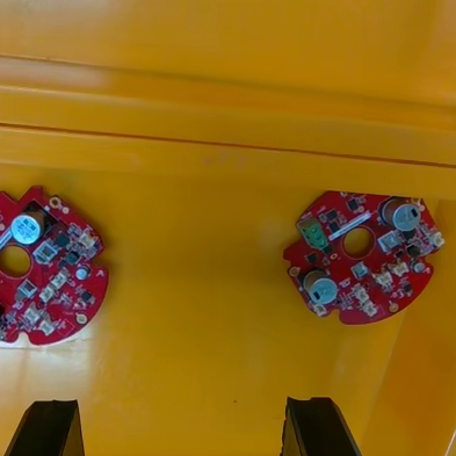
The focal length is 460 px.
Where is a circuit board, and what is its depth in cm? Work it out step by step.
Position in the image: (395, 265)
Endpoints: (283, 253), (429, 265)
Apparent span = √((429 - 283)² + (265 - 253)²) = 146 px
True span ≈ 9.1 cm
Depth = focal length · true span / apparent span = 460 · 9.1 / 146 = 28.7 cm
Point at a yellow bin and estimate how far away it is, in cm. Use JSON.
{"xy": [190, 56], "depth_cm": 23.4}
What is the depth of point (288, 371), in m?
0.311
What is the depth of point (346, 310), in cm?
28.2
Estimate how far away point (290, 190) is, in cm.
26.5
